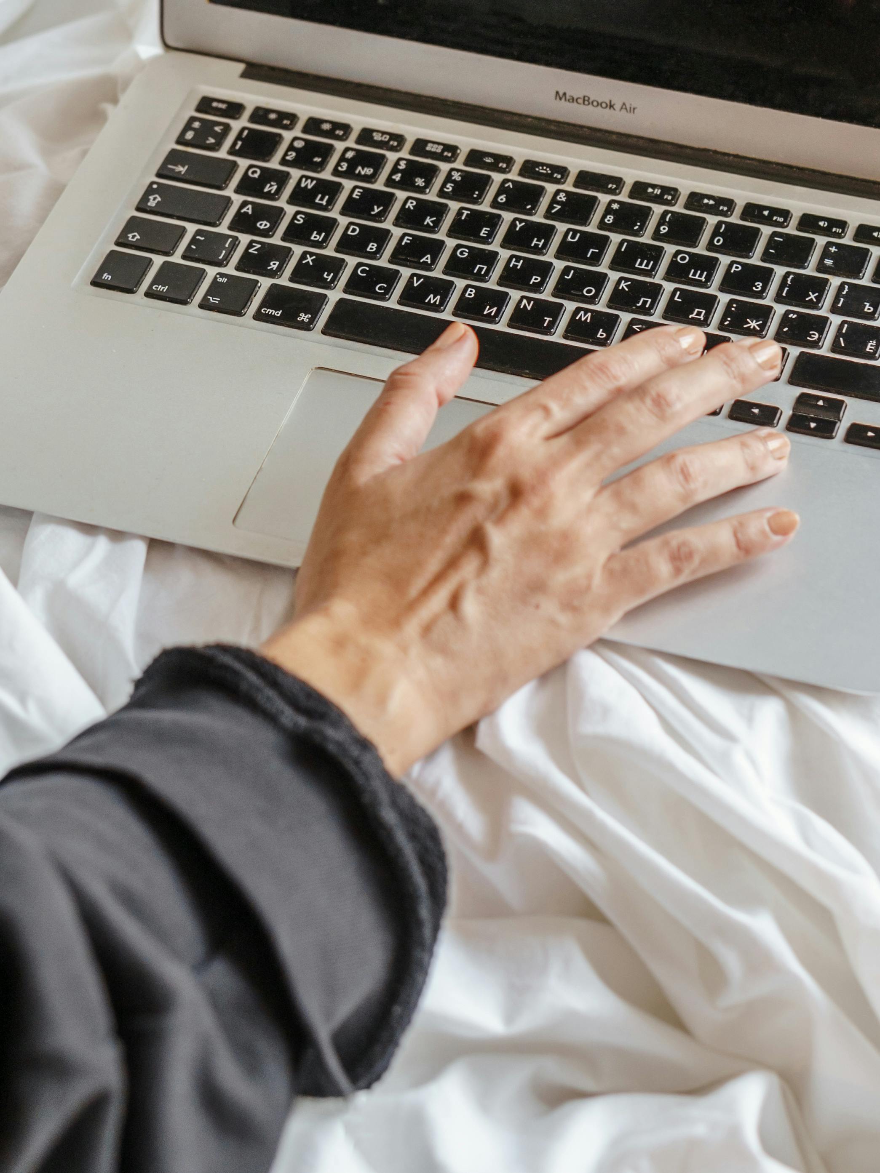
How long is the black keyboard key at column 431, row 330 from one end to the other in centimetres? Answer: Estimated 8.7 centimeters.
Checking: how far is the black keyboard key at column 431, row 330 from the trackpad at column 322, row 451 in centimetres? Answer: Just about 6.1 centimeters.
